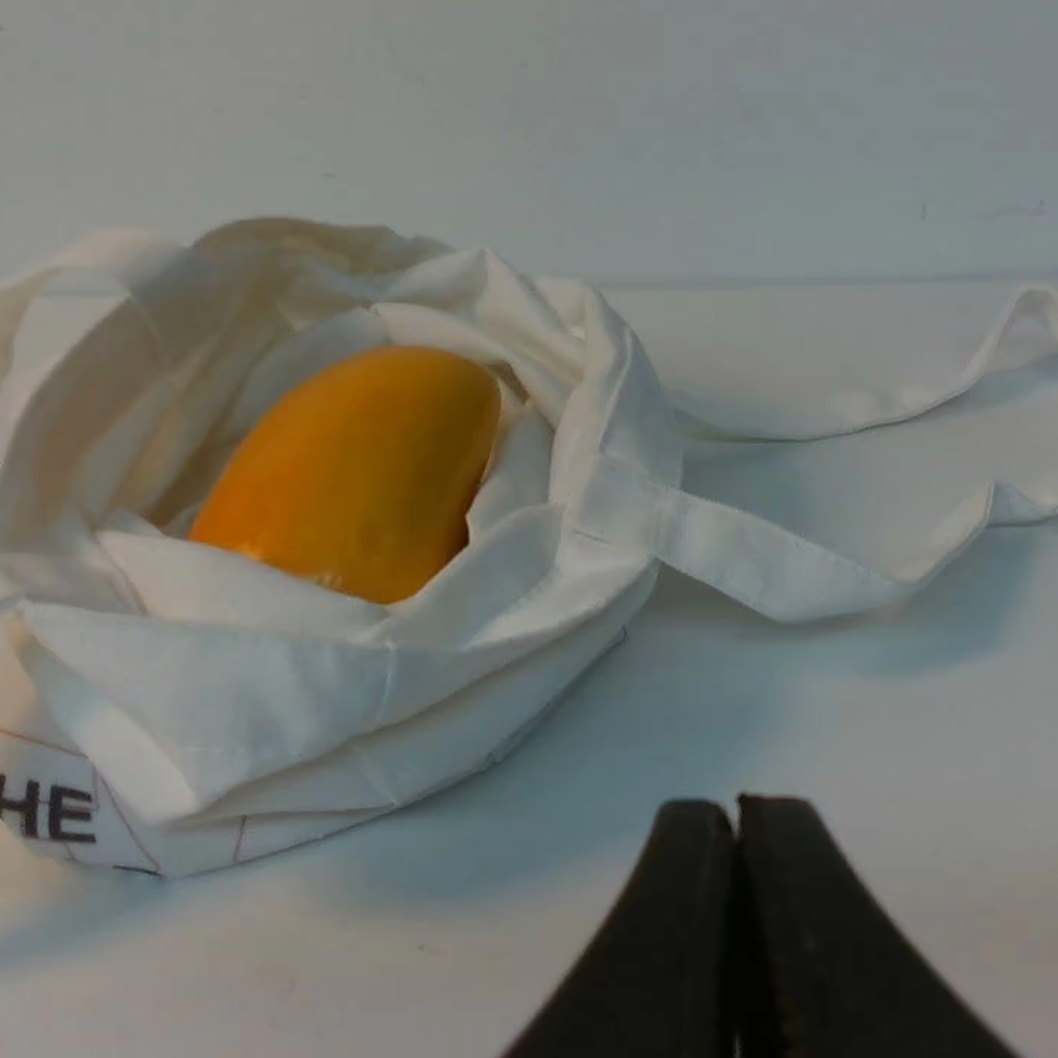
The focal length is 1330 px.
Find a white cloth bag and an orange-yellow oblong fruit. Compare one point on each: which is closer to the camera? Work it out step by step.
White cloth bag: at (312, 691), depth ≈ 25.7 cm
Orange-yellow oblong fruit: at (354, 470), depth ≈ 32.8 cm
Depths: 25.7 < 32.8
Closer to the camera: white cloth bag
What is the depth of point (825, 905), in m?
0.094
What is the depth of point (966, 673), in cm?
35.1
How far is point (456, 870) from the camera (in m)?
0.303
